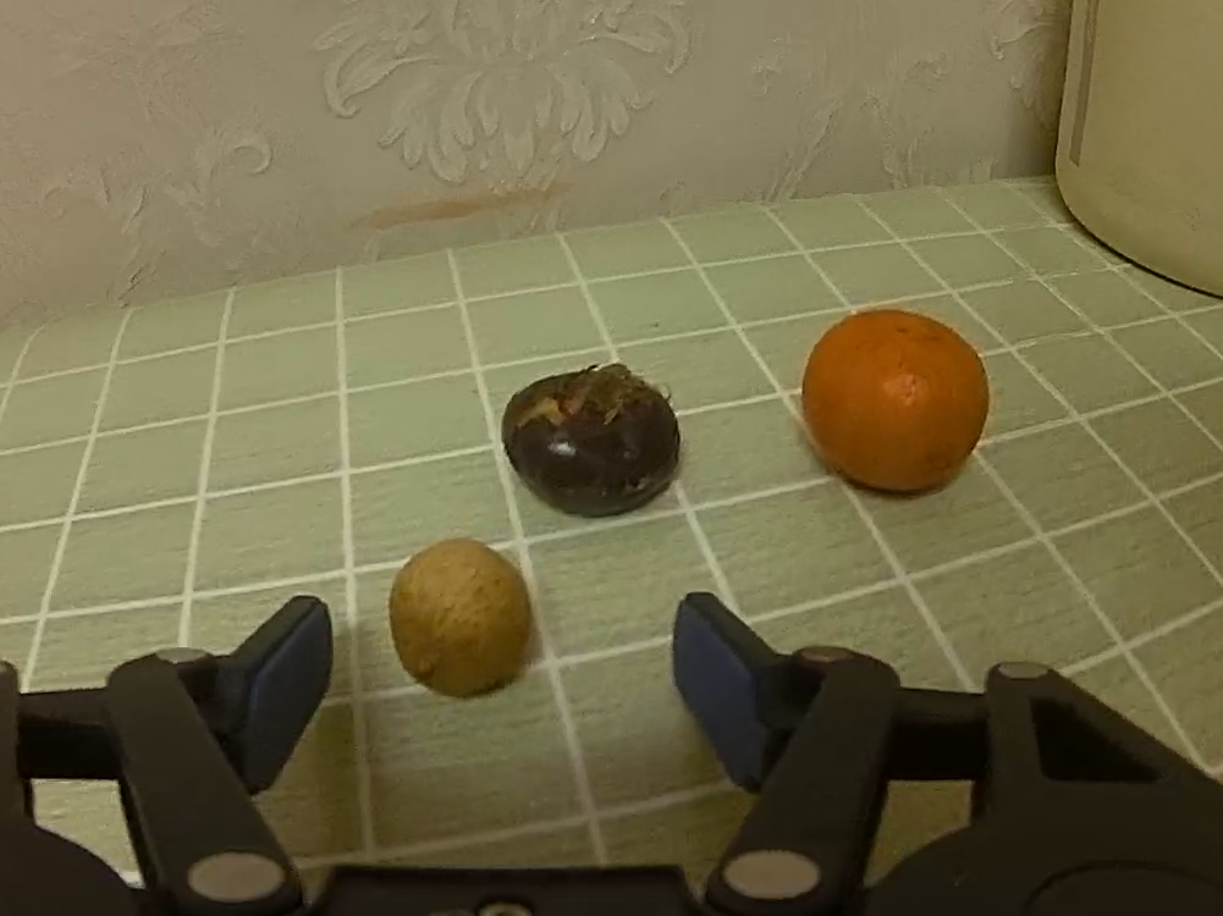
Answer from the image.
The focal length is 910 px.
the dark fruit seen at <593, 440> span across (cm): 3.8
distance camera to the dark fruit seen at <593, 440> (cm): 19.5
